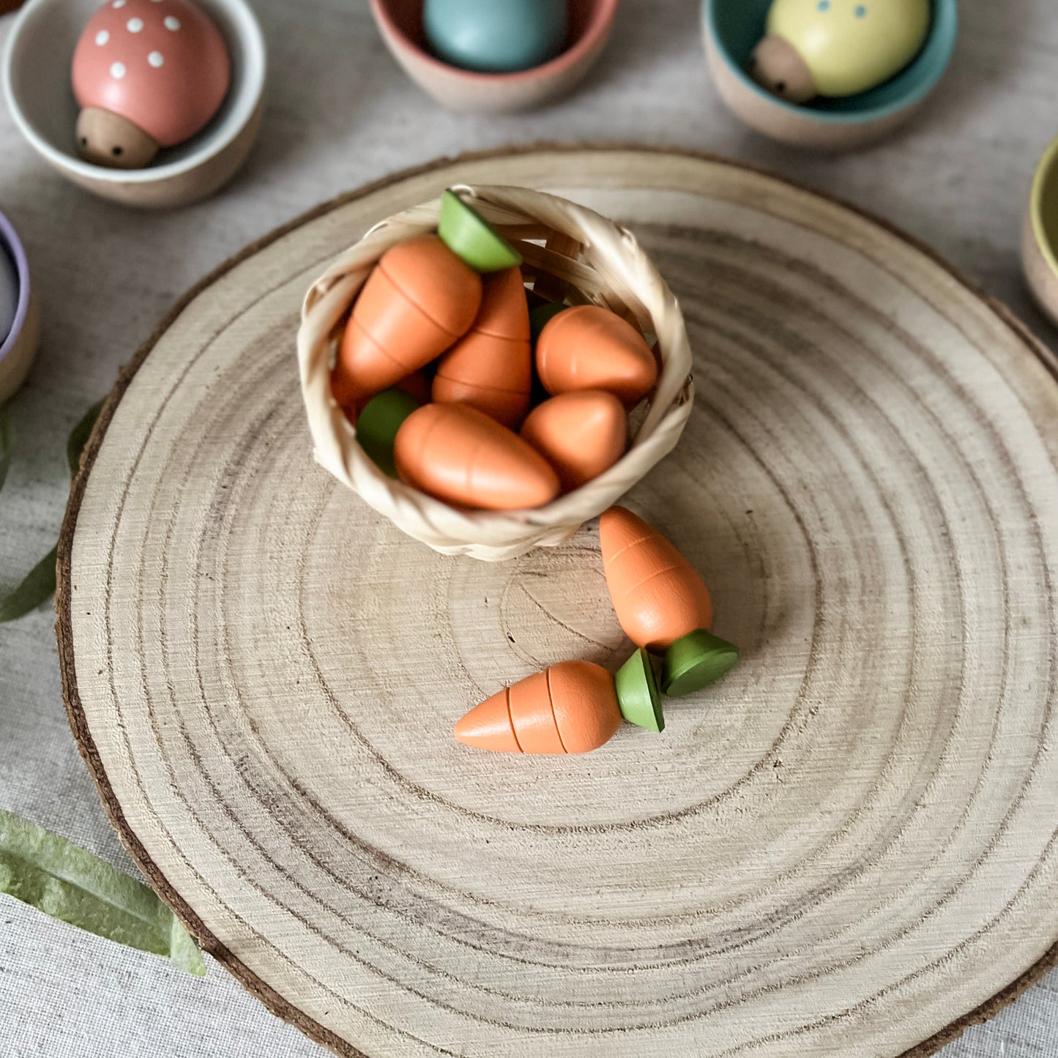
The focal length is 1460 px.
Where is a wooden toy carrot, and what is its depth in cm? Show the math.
Pixel: (565, 709)
Edge pixels: (455, 732), (656, 687)
Span in pixels = √((656 - 455)² + (732 - 687)²) = 206 px
Physical span ≈ 5.9 cm
Distance from the camera = focal length · physical span / span in pixels = 1460 · 5.9 / 206 = 41.8 cm
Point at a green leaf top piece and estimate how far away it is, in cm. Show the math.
Pixel: (474, 237)
Edge pixels: (441, 206), (513, 266)
Span in pixels = √((513 - 441)² + (266 - 206)²) = 94 px
Physical span ≈ 2.6 cm
Distance from the camera = focal length · physical span / span in pixels = 1460 · 2.6 / 94 = 40.4 cm
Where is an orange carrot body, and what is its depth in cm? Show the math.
Pixel: (472, 459)
Edge pixels: (398, 434), (556, 491)
Span in pixels = √((556 - 398)² + (491 - 434)²) = 168 px
Physical span ≈ 4.5 cm
Distance from the camera = focal length · physical span / span in pixels = 1460 · 4.5 / 168 = 39.1 cm
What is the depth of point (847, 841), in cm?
43.1
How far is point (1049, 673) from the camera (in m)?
0.447
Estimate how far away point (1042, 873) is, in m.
0.431
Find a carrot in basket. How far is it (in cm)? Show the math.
Pixel: (492, 354)
Edge pixels: (479, 409), (511, 268)
Span in pixels = √((511 - 479)² + (409 - 268)²) = 145 px
Physical span ≈ 4.1 cm
Distance from the camera = focal length · physical span / span in pixels = 1460 · 4.1 / 145 = 41.3 cm
